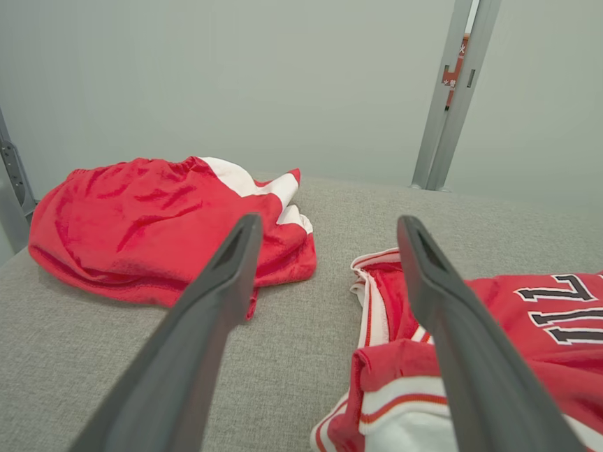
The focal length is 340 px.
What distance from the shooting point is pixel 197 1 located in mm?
619

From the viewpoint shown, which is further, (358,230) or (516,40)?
(516,40)

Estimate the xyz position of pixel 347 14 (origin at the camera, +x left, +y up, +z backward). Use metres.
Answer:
(-0.086, 0.392, -0.603)

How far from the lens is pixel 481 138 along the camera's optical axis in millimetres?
696

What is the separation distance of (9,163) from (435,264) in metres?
1.055

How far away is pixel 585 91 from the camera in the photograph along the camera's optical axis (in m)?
0.620

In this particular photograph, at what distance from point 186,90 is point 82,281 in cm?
56.5

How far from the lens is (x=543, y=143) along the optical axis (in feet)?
2.243

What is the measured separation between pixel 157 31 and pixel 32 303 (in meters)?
0.595

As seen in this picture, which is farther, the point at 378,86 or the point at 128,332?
the point at 378,86

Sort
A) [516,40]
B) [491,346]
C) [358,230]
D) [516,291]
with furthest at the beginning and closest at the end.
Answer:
[516,40] > [358,230] > [516,291] > [491,346]

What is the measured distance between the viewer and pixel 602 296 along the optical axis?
0.722 feet

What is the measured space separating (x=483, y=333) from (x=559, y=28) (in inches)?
30.34

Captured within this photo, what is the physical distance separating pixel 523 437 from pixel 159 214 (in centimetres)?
31.4

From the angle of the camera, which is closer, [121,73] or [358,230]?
[358,230]

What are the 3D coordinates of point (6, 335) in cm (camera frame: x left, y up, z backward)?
(20.0, -7.5, -23.7)

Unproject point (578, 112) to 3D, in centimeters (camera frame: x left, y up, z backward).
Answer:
(-56.5, 23.1, -64.2)

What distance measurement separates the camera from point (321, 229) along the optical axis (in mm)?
347

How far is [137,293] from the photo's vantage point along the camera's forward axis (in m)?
0.251

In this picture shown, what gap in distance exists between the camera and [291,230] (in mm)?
296

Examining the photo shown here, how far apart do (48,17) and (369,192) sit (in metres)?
0.734

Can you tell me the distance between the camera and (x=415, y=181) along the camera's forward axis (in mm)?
765

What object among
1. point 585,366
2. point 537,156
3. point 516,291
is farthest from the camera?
point 537,156
